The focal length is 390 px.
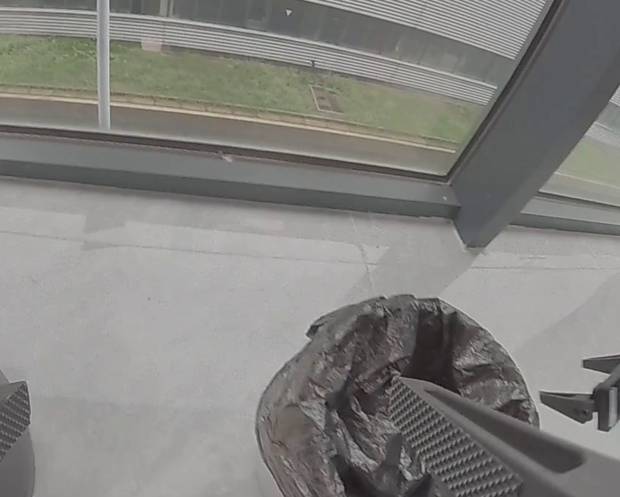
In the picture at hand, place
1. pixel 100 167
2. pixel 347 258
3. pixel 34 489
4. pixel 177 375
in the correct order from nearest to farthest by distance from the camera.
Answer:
1. pixel 34 489
2. pixel 177 375
3. pixel 100 167
4. pixel 347 258

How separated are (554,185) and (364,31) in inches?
29.65

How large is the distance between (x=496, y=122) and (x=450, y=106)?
10.6 cm

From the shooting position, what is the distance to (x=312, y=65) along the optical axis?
0.605 metres

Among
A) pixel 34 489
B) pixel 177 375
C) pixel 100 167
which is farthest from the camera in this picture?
pixel 100 167

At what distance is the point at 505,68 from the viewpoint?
0.691 m

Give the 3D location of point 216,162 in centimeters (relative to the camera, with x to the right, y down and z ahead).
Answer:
(-16.4, -15.4, 67.2)

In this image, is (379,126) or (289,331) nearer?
(289,331)

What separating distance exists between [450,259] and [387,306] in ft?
1.640

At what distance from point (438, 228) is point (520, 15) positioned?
1.475ft

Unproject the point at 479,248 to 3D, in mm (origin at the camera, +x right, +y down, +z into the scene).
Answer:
(377, 6, 863)

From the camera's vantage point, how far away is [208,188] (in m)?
0.653

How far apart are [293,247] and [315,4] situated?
0.396m

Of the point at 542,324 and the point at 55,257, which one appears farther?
the point at 542,324

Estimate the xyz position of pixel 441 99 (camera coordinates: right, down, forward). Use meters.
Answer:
(0.263, -0.275, 0.719)

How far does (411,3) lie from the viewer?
1.804ft

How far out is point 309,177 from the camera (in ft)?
2.398

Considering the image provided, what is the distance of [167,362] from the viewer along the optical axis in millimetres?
479

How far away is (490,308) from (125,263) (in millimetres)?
677

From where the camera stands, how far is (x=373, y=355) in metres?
0.338

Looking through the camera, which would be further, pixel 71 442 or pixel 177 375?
pixel 177 375

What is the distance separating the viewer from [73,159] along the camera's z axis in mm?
557

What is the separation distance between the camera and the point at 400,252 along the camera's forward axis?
30.20 inches
